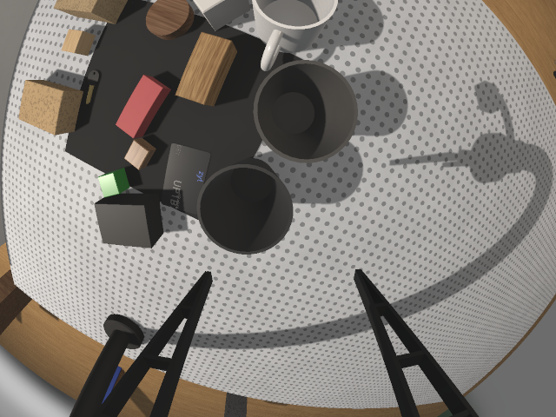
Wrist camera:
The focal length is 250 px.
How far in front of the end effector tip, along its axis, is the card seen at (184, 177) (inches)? around 7.6 in
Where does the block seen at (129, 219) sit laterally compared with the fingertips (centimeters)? 19.0 cm to the left
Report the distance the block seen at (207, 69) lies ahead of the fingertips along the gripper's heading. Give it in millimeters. around 148 mm
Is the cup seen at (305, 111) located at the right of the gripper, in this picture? yes
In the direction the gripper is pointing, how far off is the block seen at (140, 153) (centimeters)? around 16.8 cm
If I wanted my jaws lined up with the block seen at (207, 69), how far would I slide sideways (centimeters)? 7.5 cm to the left
